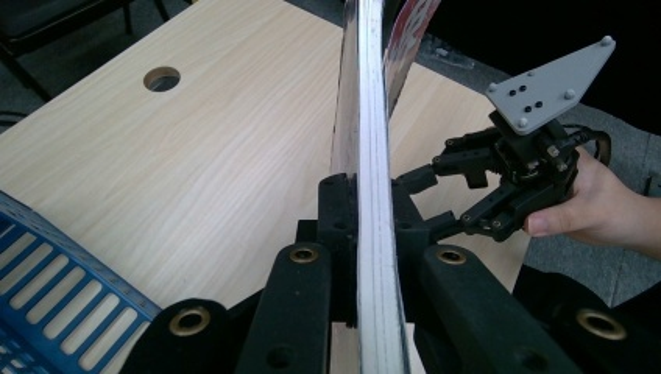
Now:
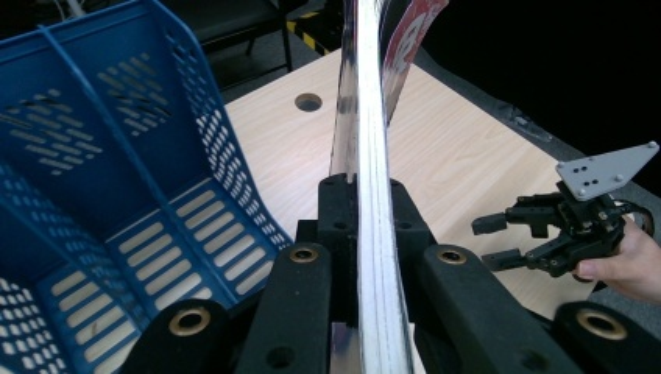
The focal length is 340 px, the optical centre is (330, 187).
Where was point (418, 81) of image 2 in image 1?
[301, 26]
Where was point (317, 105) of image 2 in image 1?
[175, 81]
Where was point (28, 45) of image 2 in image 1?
out of view
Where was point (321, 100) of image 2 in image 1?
[180, 73]
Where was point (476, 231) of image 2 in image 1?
hidden
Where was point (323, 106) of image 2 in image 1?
[181, 81]
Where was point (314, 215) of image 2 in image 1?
[184, 229]
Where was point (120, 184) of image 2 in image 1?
out of view
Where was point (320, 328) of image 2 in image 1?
on the gripper
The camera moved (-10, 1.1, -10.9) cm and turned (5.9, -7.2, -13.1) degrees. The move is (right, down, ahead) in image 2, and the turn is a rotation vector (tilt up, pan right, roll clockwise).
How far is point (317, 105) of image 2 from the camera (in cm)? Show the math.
In image 1: (175, 81)
Lens distortion: small
Without the rotation = (175, 81) rotated by (-5.9, 7.2, 13.1) degrees = (249, 97)
Parallax in x = 249 - 317 = -68 px
Pixels from centre = 249 - 330 = -81 px
Depth = (focal length * move right - pixels from centre * move ahead) / parallax = (340 * (-10) - (-81) * (-10.9)) / (-68) = (-3400 - 882.9) / (-68) = -4282.9 / (-68) = 63.0 cm
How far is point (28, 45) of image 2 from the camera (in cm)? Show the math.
In image 1: out of view, so can't triangulate
Estimated depth ~ 25.8 cm
